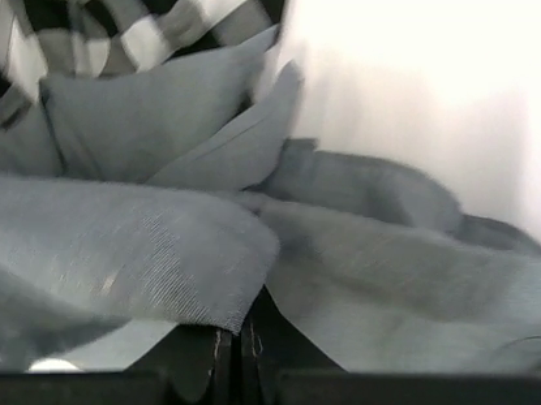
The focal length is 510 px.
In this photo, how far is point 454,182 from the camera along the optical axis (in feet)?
1.24

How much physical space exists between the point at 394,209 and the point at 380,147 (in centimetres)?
5.5

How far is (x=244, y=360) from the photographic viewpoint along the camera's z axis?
0.278ft

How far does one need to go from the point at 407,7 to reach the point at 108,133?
25.5 centimetres

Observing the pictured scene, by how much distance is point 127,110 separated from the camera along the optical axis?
0.40m

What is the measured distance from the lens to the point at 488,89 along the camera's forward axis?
1.254 feet

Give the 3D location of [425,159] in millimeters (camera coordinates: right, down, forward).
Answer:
(114, -31, 384)

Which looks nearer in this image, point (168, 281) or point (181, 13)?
point (168, 281)

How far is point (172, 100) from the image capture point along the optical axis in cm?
36.5

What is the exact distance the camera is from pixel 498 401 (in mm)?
33

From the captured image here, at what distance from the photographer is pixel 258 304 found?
0.377ft

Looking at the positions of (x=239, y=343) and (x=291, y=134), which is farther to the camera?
(x=291, y=134)

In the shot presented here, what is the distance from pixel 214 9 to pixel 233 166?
0.445ft

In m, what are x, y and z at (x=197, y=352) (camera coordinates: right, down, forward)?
(-0.013, 0.026, 0.087)

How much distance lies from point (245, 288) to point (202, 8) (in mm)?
331

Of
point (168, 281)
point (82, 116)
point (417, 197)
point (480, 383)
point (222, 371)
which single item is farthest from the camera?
point (82, 116)

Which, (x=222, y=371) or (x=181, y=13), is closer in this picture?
(x=222, y=371)

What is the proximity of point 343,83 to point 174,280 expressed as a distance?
12.75 inches

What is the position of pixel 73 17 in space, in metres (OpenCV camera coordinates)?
(-0.171, -0.161, 0.438)

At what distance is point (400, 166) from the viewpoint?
0.38 metres

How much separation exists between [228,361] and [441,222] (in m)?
0.30

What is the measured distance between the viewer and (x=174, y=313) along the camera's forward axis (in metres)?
0.11

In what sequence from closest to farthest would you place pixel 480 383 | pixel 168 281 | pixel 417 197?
pixel 480 383 < pixel 168 281 < pixel 417 197
